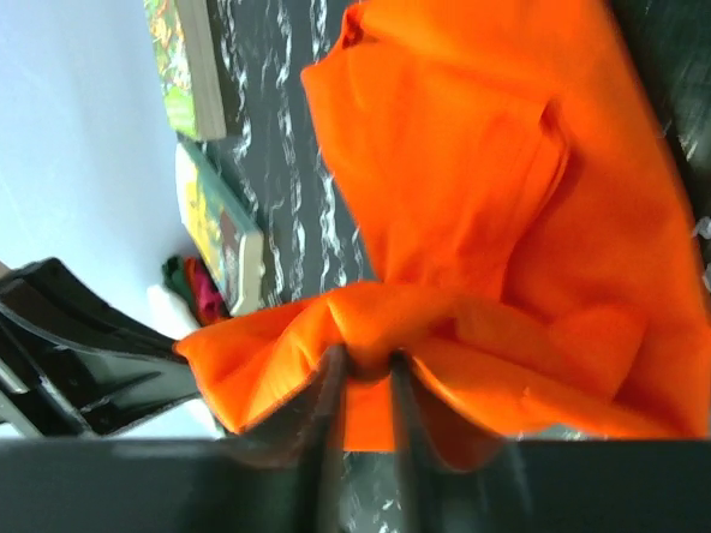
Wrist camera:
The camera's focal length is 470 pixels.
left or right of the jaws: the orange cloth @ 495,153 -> The side of the gripper that the orange cloth @ 495,153 is on is the right.
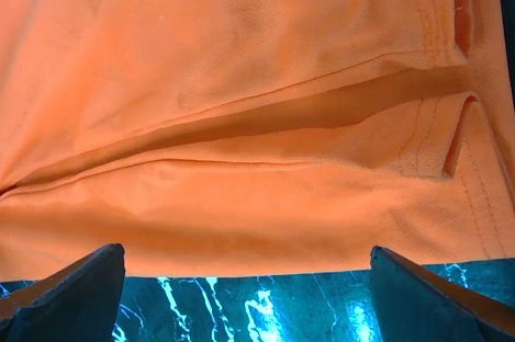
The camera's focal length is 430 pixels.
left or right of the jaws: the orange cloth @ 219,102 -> The side of the gripper that the orange cloth @ 219,102 is on is the left.
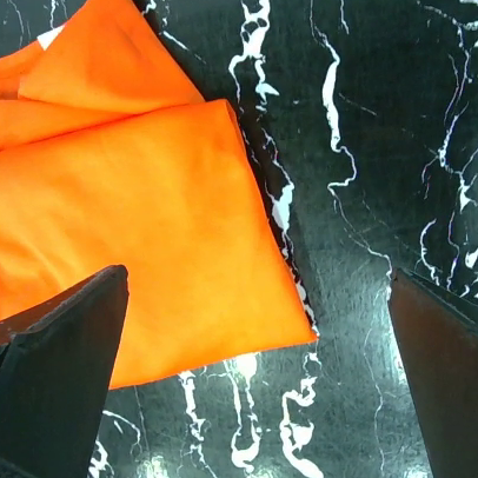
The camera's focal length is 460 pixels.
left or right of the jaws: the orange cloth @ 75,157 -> The side of the gripper that the orange cloth @ 75,157 is on is the left.
